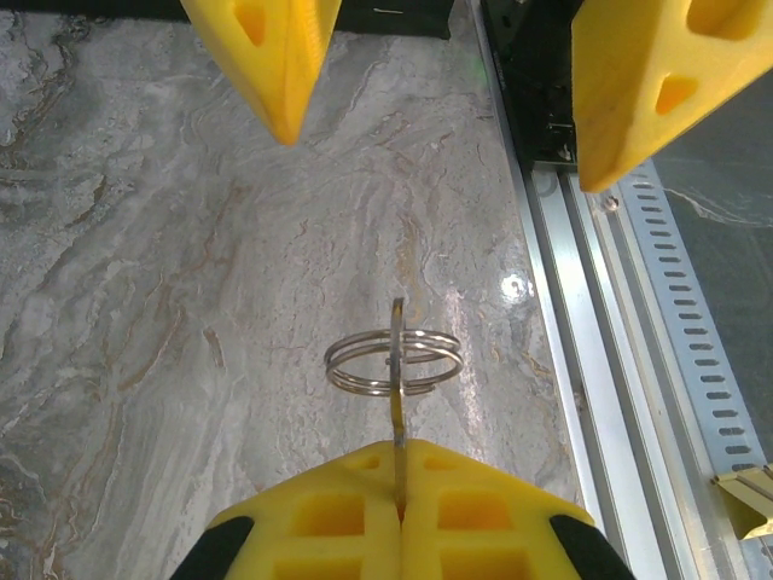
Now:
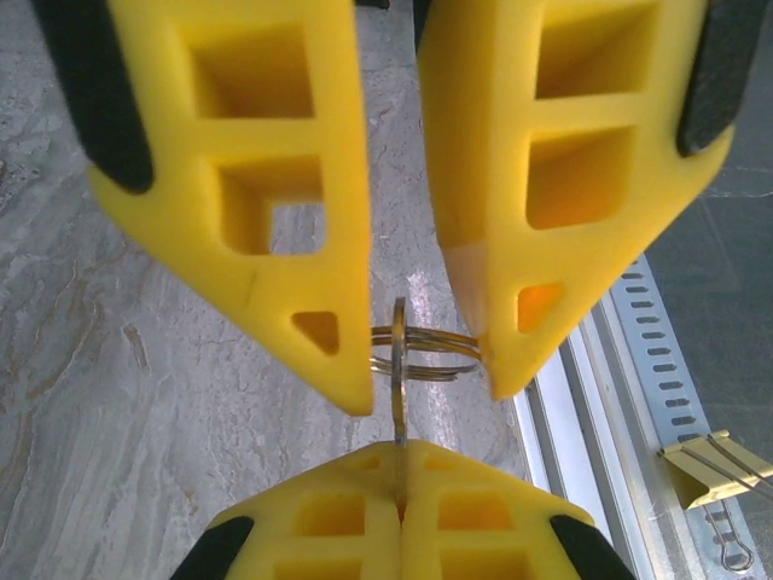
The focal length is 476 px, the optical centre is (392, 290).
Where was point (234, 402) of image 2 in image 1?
[302, 405]
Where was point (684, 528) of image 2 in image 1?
[738, 559]
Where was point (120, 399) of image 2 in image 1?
[199, 396]
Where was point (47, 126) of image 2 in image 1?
[142, 144]
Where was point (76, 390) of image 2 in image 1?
[161, 386]
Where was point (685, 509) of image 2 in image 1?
[740, 539]
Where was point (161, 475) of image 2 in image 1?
[234, 469]
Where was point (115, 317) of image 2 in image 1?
[196, 320]
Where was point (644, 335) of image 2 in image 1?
[697, 361]
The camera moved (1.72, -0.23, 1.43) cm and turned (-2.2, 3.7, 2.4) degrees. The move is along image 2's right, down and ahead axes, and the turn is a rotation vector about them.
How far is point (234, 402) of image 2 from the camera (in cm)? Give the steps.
Match in image 1: (302, 405)
Lens distortion: small
Corrected for the turn = (302, 405) rotated by (2.2, -3.7, -2.4) degrees = (275, 392)
Shift in x = 275 - 234 = 41 px
Pixels from centre = 275 - 392 = -117 px
Depth = (focal length × move right - pixels from centre × move ahead) / shift = (476 × 1.72 - (-117) × 1.43) / 41 = (818.72 - (-167.31)) / 41 = 986.03 / 41 = 24.0 cm
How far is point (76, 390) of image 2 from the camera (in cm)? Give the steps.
Match in image 1: (161, 386)
Lens distortion: small
Corrected for the turn = (161, 386) rotated by (2.2, -3.7, -2.4) degrees = (128, 381)
Shift in x = 128 - 76 = 52 px
Pixels from centre = 128 - 392 = -264 px
Depth = (focal length × move right - pixels from centre × move ahead) / shift = (476 × 1.72 - (-264) × 1.43) / 52 = (818.72 - (-377.52)) / 52 = 1196.24 / 52 = 23.0 cm
